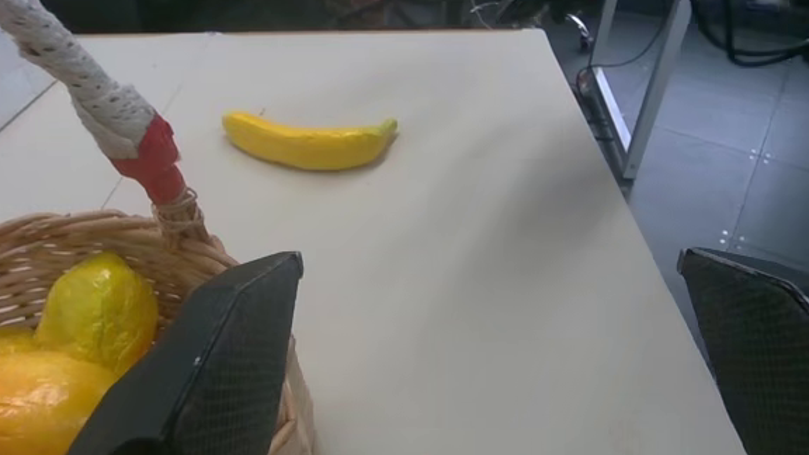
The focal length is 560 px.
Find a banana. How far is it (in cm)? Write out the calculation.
Position in the image: (298, 148)
Endpoints: (230, 138), (387, 146)
Apparent span = √((387 − 230)² + (146 − 138)²) = 157 px
Physical span ≈ 13.9 cm
Depth = focal length × physical span / apparent span = 560 × 13.9 / 157 = 49.6 cm
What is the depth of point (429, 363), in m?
0.314
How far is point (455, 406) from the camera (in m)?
0.293
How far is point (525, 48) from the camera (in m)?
0.660
